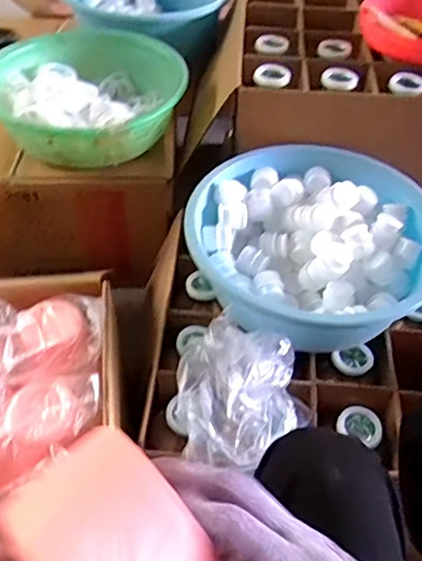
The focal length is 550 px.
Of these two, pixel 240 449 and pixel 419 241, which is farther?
pixel 419 241

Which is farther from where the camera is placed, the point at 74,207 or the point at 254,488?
the point at 74,207

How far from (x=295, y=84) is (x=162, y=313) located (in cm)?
47.6

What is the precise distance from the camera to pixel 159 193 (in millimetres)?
1008

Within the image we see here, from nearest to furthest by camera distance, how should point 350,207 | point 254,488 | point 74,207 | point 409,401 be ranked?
1. point 254,488
2. point 409,401
3. point 350,207
4. point 74,207

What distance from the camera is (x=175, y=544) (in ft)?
0.719

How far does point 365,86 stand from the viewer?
1024 mm

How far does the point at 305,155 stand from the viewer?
0.954 metres

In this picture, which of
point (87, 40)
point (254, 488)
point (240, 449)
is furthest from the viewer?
point (87, 40)

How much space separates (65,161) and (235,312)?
15.88 inches

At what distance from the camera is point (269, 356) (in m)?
0.687

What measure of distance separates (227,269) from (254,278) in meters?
0.042

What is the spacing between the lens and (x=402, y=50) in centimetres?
115.6

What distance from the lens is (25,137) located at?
2.964 ft

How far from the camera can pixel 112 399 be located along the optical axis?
0.669 m

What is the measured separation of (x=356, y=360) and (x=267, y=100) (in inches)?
17.86

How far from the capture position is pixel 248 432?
68.9 centimetres

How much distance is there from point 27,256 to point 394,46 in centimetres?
87.9

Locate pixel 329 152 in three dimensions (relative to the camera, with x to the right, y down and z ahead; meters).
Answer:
(0.206, -0.222, 0.959)

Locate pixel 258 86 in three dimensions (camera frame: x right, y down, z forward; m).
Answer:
(0.081, -0.332, 0.952)

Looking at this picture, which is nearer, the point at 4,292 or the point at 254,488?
the point at 254,488

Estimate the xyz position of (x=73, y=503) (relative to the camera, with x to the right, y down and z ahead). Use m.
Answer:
(-0.054, 0.088, 0.217)
